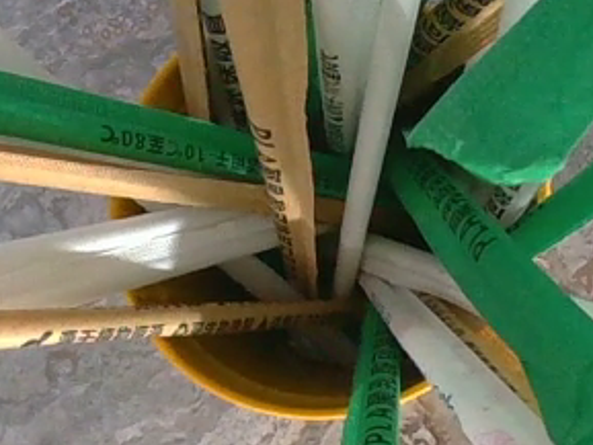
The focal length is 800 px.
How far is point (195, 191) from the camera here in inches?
6.57

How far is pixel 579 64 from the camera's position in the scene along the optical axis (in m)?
0.070

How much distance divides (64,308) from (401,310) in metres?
0.063

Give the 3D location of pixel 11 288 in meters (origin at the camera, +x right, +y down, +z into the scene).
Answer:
(-0.051, 0.012, 0.145)

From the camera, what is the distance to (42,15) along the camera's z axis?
0.315 metres

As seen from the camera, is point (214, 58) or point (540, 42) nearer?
point (540, 42)

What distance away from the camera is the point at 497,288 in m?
0.104

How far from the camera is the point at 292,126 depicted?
13.2 cm

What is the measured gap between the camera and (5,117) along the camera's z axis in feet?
0.451

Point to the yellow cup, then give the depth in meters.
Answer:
(271,374), 0.186 meters

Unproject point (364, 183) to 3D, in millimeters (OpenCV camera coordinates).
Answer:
(12, -6, 141)

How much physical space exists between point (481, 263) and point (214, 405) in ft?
0.648

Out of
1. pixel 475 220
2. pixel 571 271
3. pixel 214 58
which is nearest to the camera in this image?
pixel 475 220

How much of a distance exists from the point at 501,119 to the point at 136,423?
0.816ft

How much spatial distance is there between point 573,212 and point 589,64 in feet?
0.201

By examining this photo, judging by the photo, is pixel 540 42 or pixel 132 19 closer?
pixel 540 42

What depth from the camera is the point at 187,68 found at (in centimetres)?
17.2

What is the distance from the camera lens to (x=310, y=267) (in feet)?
0.623
